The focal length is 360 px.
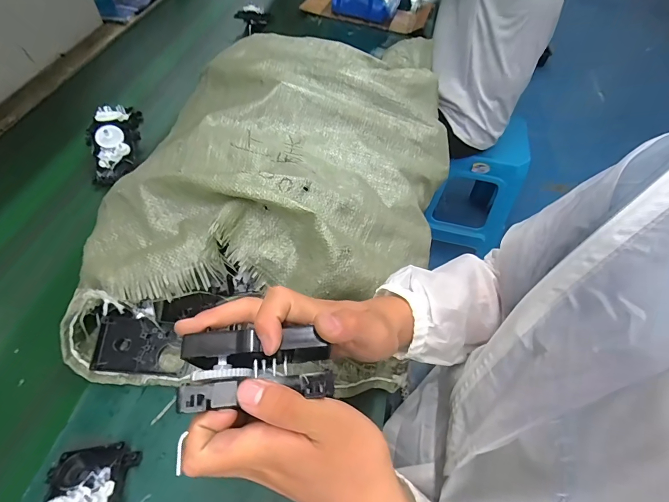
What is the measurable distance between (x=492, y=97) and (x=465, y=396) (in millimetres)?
864

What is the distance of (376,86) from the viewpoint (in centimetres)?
56.0

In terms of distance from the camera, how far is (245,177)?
41.0cm

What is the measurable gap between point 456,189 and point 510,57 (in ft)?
1.522

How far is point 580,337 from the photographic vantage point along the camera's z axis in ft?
0.779

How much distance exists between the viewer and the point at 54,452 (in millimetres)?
375

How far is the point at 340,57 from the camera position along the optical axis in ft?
2.164

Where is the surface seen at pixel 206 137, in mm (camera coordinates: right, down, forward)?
(-169, -150, 481)

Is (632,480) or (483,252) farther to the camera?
(483,252)

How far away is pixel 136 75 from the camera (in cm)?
81.8

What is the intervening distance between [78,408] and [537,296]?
47.2cm

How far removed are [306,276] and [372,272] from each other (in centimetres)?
7.4

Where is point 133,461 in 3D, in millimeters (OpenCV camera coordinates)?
(-205, 215, 374)

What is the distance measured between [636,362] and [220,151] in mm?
462

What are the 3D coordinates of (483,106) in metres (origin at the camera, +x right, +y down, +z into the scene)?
(0.400, -0.386, 0.964)

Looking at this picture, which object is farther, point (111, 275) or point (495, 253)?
point (495, 253)

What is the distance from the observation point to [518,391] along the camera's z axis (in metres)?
0.283

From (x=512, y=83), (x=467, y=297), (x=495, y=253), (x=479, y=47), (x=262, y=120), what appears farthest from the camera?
(x=512, y=83)

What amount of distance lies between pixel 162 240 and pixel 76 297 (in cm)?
10.3

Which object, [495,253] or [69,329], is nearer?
[69,329]

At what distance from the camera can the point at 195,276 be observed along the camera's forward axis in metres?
0.423

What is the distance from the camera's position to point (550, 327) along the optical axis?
0.265 m

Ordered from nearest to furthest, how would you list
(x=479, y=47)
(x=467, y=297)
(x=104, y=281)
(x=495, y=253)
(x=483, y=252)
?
(x=467, y=297)
(x=104, y=281)
(x=495, y=253)
(x=479, y=47)
(x=483, y=252)
